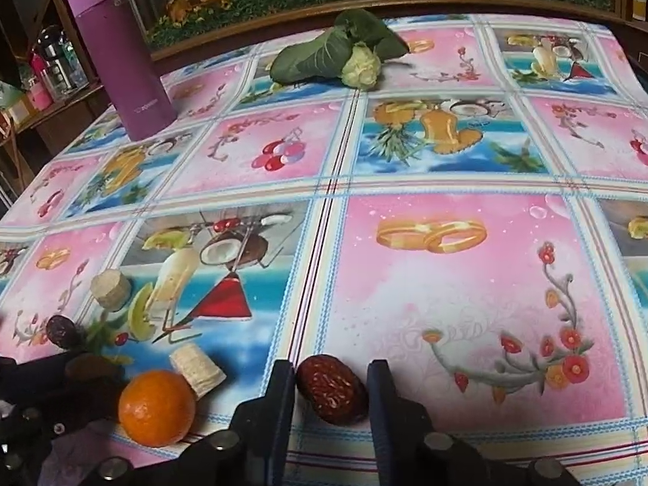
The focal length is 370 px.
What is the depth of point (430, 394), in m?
0.124
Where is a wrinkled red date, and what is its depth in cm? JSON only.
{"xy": [337, 394], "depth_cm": 11.5}
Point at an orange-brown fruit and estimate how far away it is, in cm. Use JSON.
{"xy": [157, 403], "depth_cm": 11.5}
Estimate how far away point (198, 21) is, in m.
1.009
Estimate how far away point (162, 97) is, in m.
0.351
